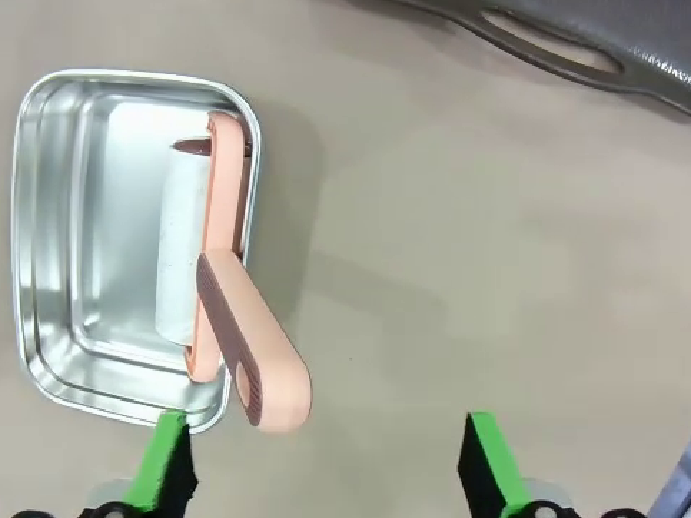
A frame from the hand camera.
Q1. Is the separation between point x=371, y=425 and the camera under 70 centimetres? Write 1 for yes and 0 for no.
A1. 1

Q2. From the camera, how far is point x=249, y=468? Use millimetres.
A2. about 339 millimetres

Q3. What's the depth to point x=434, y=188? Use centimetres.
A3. about 28.2 centimetres

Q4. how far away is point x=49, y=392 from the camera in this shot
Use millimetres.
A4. about 257 millimetres

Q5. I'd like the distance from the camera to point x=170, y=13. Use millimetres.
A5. about 254 millimetres

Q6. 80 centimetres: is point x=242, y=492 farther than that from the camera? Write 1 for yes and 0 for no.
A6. 0

